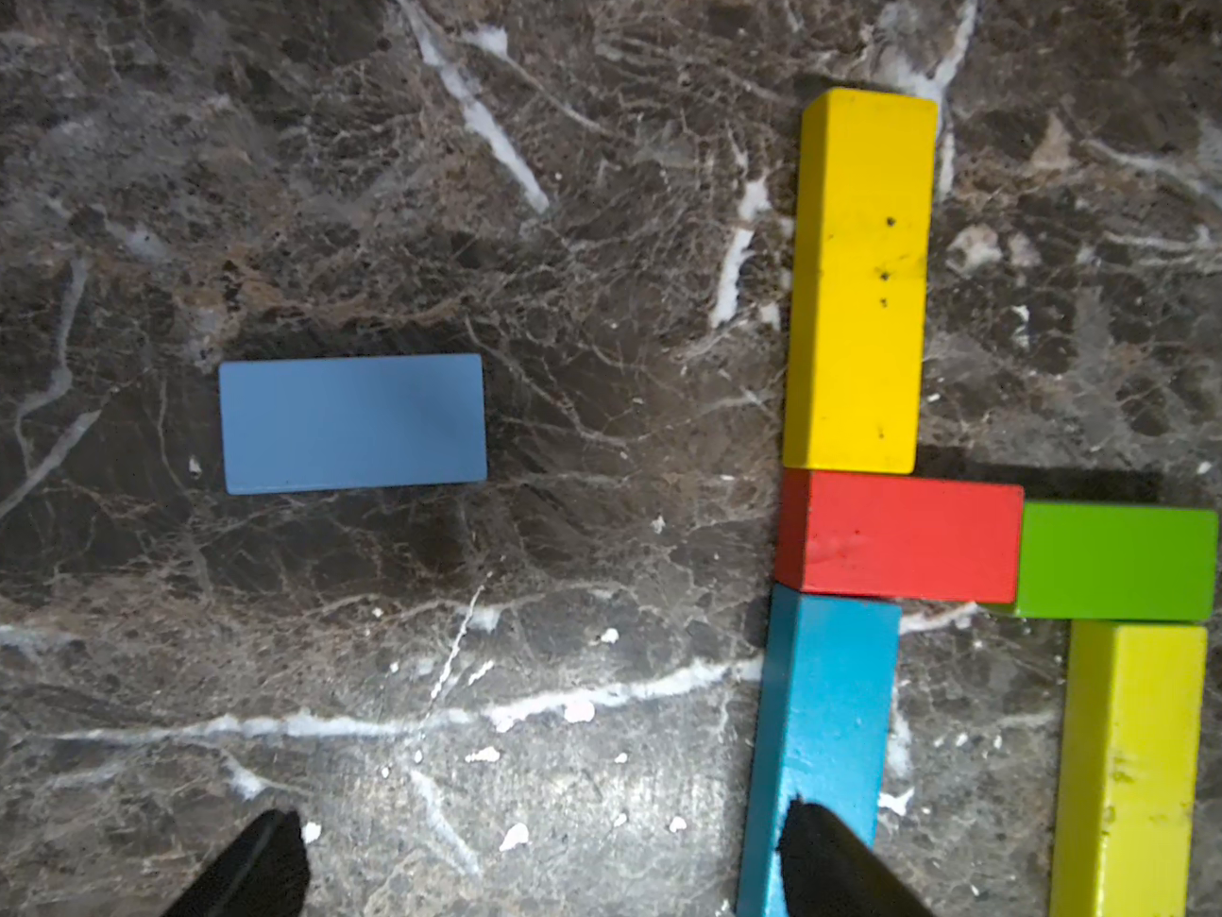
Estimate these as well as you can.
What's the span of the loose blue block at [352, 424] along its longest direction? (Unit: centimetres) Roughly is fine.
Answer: Maybe 6 centimetres.
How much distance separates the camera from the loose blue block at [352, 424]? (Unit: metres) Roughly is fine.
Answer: The depth is 0.15 metres.
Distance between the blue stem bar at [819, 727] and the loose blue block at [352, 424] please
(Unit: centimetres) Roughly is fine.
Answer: About 14 centimetres, straight-line.
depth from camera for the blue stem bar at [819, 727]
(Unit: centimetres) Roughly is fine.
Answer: About 16 centimetres.
